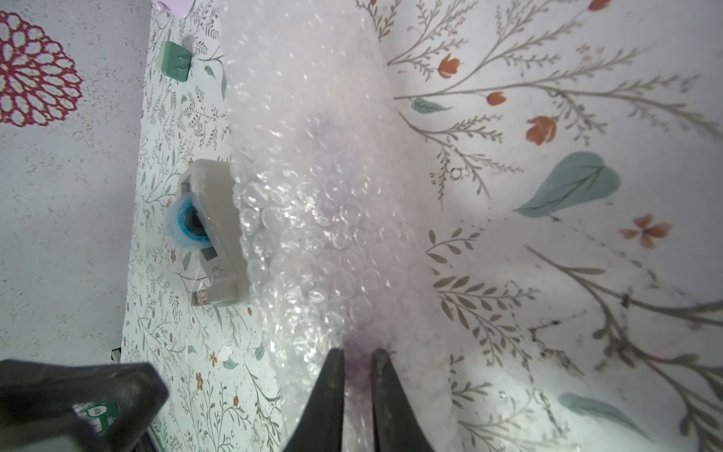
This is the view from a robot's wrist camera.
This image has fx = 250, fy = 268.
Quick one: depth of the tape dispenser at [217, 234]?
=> approx. 19.9 cm
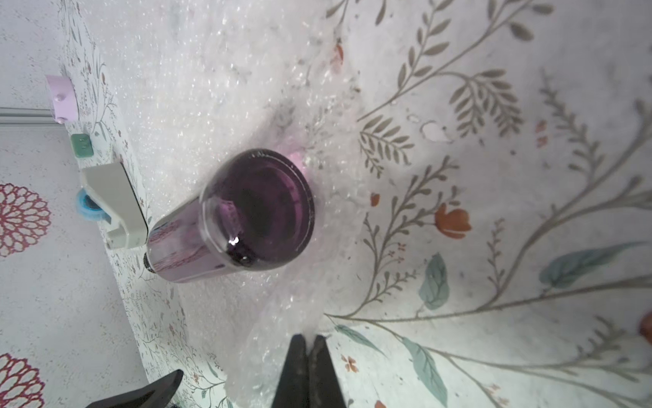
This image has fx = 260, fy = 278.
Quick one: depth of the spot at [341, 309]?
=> approx. 14.6 cm
